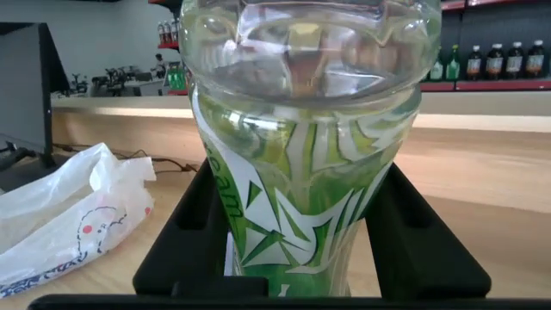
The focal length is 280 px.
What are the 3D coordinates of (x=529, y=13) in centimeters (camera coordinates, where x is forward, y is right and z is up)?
(138.6, 126.5, 73.4)

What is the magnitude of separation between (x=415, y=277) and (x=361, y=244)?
1.197 feet

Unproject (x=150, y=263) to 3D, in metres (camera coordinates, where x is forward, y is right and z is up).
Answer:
(0.070, -0.031, -0.025)

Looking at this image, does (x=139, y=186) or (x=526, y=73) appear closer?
(x=139, y=186)

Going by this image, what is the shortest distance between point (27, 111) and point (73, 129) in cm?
38.9

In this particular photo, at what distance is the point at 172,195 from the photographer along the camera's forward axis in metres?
0.599

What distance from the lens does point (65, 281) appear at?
0.402m

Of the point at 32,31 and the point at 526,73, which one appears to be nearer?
the point at 32,31

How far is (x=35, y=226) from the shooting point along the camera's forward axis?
533 millimetres

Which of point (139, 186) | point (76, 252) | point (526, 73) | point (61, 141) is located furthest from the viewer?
point (526, 73)

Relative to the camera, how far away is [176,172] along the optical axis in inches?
28.20

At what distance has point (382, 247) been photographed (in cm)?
8.8

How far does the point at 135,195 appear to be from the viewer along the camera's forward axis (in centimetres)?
50.3

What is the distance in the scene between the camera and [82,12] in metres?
3.898

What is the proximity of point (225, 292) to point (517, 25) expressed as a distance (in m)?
1.992

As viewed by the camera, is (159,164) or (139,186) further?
(159,164)

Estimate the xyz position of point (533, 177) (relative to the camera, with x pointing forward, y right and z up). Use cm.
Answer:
(40.1, 37.1, -2.4)

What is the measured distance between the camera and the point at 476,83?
1.461m

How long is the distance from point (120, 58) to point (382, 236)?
200.82 inches

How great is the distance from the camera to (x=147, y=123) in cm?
81.1

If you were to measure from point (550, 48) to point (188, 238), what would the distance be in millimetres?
1993

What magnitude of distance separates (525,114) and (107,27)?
5024mm

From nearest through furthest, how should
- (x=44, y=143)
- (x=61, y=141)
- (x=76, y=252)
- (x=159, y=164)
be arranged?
1. (x=76, y=252)
2. (x=44, y=143)
3. (x=159, y=164)
4. (x=61, y=141)
